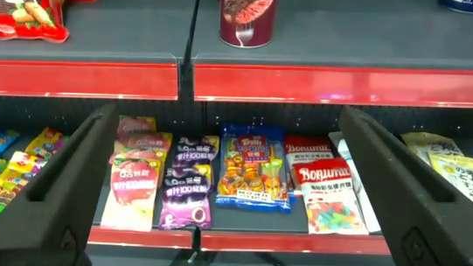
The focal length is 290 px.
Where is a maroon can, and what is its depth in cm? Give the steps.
Position in the image: (249, 4)
Endpoints: (220, 6), (275, 6)
Size in the image = 275 − 220 = 55 px
Physical size ≈ 6.0 cm
Depth = focal length × physical size / size in the image = 290 × 6.0 / 55 = 31.6 cm
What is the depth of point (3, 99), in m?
0.782
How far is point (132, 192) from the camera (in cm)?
64.6
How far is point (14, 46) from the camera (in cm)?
34.7
